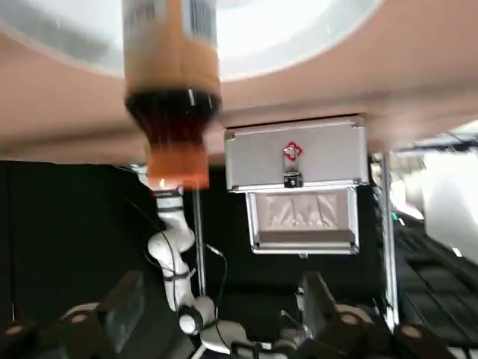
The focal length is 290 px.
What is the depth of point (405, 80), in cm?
32.7
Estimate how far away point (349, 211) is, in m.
0.679
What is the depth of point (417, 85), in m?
0.350
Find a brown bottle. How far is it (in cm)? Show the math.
Location: (173, 97)
Opposite edges: (127, 94), (218, 92)
Size in pixels = √((218 − 127)² + (94 − 92)²) = 91 px
True size ≈ 4.0 cm
Depth = focal length × true size / size in pixels = 290 × 4.0 / 91 = 12.7 cm
